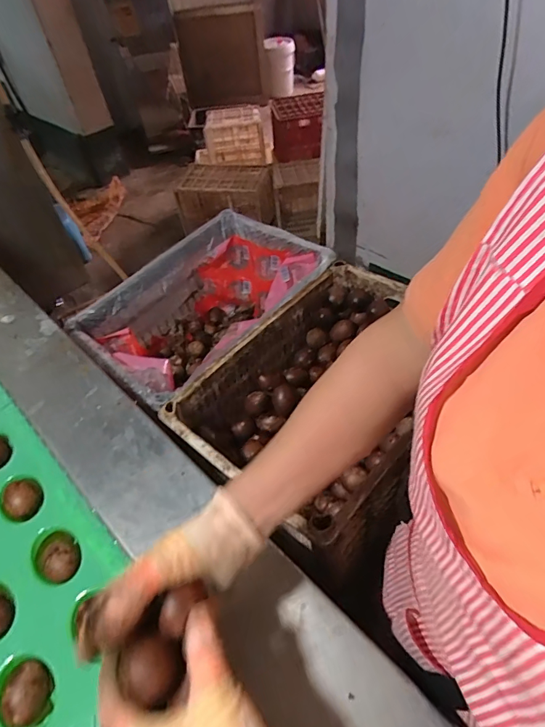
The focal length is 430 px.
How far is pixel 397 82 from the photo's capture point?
110.1 centimetres

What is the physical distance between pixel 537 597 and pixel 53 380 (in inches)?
24.51

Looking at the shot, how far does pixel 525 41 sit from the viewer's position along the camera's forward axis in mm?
868

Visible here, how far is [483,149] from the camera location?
46.33 inches

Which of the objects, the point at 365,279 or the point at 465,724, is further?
the point at 365,279

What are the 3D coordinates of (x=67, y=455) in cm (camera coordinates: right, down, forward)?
(-25.9, 11.6, 54.8)

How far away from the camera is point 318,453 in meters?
0.372

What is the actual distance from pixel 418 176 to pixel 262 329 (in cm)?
87.1

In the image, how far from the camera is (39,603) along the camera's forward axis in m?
0.464

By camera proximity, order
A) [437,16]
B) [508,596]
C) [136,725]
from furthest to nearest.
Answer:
1. [437,16]
2. [136,725]
3. [508,596]

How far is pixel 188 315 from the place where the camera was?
97.5 cm

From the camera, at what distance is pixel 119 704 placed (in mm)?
289

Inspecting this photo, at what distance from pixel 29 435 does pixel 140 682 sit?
405mm

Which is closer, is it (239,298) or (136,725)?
(136,725)

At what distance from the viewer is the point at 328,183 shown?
5.228 feet

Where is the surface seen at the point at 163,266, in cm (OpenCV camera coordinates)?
(-22.0, -19.4, 87.1)

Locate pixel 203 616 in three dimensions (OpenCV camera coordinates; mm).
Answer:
(-50, 182, 312)

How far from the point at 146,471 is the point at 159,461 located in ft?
0.063

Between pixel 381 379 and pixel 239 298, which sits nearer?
pixel 381 379

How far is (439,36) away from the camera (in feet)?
3.328

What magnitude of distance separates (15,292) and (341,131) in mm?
1079

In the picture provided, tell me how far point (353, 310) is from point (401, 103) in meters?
0.703

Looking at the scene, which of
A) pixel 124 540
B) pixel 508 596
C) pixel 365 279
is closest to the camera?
pixel 508 596
